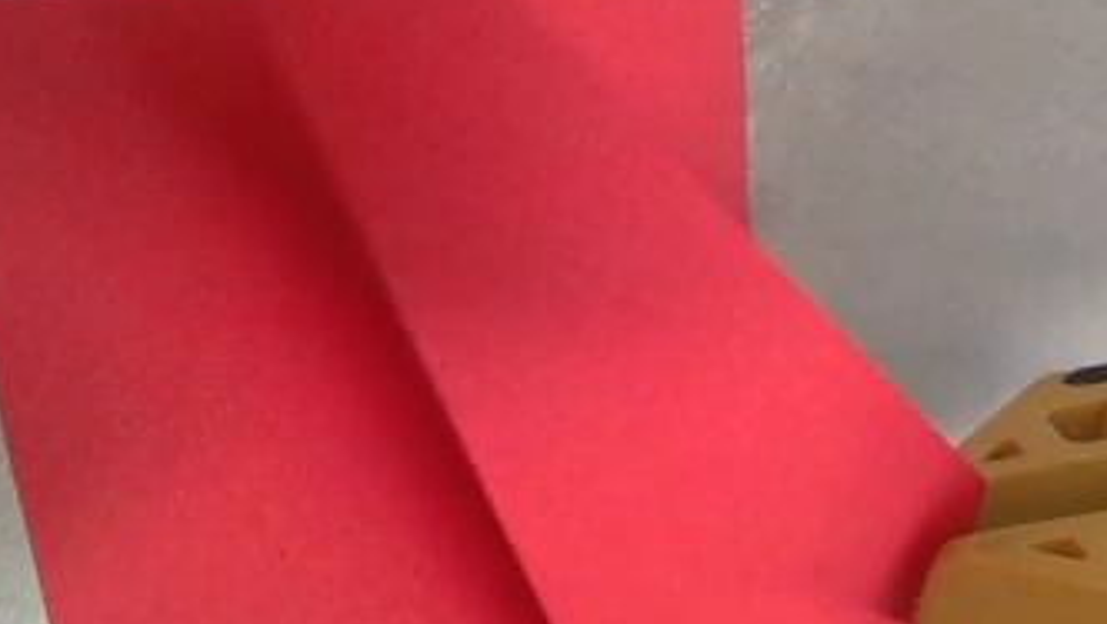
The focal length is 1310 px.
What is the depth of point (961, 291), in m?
0.240
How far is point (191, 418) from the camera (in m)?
0.115
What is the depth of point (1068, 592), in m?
0.142
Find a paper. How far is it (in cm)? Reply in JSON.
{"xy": [295, 442], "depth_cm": 12.3}
